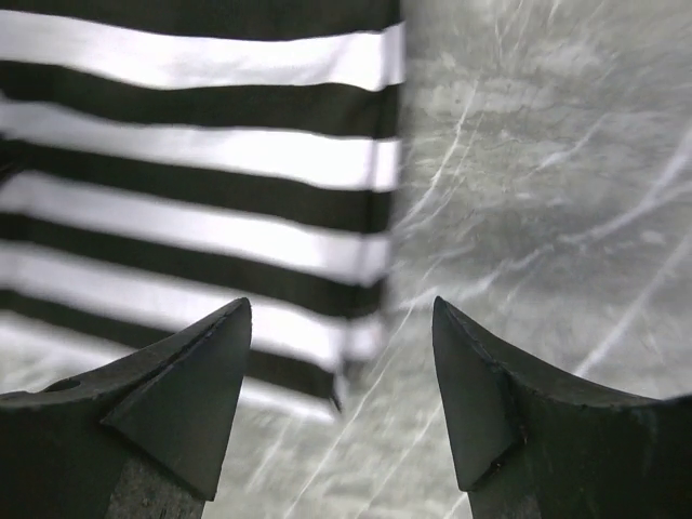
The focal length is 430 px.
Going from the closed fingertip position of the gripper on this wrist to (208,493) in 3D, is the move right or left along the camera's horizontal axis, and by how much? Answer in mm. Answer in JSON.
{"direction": "left", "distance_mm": 32}

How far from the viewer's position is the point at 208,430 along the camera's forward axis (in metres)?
0.106

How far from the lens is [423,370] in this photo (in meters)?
0.207

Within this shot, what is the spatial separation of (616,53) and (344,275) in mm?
135

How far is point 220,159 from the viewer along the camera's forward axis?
191 millimetres

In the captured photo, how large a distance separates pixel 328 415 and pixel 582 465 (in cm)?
19.0

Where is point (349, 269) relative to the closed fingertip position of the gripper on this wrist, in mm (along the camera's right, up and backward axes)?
(3, 13, -47)

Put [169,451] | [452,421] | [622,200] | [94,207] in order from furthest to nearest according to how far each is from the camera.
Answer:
[94,207]
[622,200]
[452,421]
[169,451]

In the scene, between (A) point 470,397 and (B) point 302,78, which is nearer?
(A) point 470,397

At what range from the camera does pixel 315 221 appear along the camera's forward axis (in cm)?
19.2

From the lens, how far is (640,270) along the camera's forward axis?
0.169 metres

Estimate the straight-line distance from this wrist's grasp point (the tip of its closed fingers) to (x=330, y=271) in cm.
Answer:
5.2

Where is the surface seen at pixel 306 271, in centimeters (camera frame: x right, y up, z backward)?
(-2.3, -0.7, -20.2)

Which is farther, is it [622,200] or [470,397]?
[622,200]

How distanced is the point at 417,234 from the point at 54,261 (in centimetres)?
20.2

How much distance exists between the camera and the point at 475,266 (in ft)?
0.602

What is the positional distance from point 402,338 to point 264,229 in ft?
0.274

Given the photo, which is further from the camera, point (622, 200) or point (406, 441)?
point (406, 441)

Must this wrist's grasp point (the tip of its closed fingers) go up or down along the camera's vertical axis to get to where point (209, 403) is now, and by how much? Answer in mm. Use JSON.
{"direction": "down", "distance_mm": 19}

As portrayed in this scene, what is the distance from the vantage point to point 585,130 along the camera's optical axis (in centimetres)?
15.6

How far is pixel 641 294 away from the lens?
0.565ft

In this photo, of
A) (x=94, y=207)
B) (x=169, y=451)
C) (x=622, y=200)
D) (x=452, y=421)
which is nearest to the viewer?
(x=169, y=451)

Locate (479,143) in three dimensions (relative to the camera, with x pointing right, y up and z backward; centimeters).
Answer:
(4.9, 4.5, -16.6)

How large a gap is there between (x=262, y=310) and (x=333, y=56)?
4.84 inches

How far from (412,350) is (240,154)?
121mm

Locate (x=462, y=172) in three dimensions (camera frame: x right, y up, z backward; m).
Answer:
(0.043, 0.034, -0.171)

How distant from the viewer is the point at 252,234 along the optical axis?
0.657 feet
